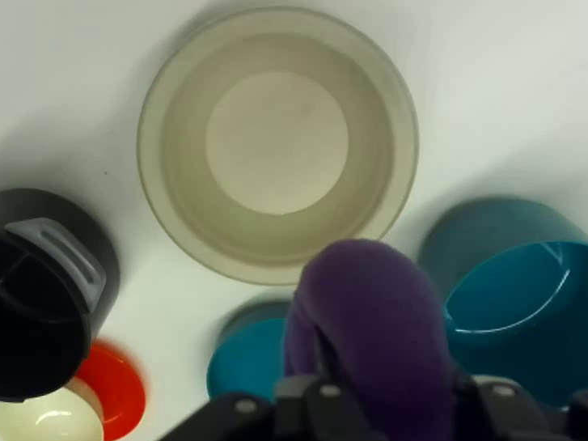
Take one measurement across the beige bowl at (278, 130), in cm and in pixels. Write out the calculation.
Real span ≈ 16.4 cm
Edge pixels: (151, 206), (399, 75)
Span in the image = sqrt((399 - 151)^2 + (206 - 75)^2) = 280 px
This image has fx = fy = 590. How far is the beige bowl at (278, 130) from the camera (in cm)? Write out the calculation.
Depth = focal length * real span / span in the image = 590 * 16.4 / 280 = 34.6 cm
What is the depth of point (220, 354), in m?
0.426
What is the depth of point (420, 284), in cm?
16.4
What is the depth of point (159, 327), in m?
0.433
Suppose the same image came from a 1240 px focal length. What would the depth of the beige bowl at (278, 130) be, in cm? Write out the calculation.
Depth = focal length * real span / span in the image = 1240 * 16.4 / 280 = 72.6 cm
